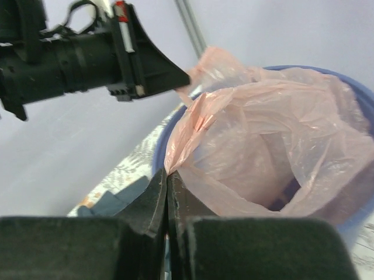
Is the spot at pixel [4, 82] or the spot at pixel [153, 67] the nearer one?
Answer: Pretty sure it's the spot at pixel [4, 82].
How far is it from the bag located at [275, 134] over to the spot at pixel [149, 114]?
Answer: Just about 650 mm.
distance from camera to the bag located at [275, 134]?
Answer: Approximately 213 mm.
